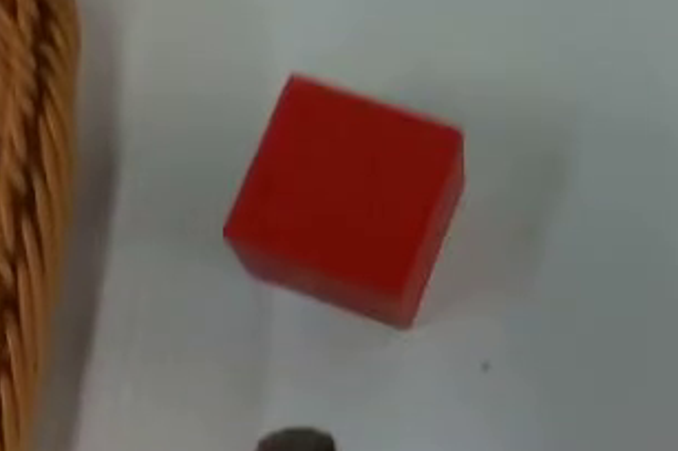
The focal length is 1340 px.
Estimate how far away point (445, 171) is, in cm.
34.5
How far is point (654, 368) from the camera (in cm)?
37.4
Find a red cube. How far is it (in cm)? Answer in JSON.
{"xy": [352, 182], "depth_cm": 34.5}
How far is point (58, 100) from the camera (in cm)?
34.1
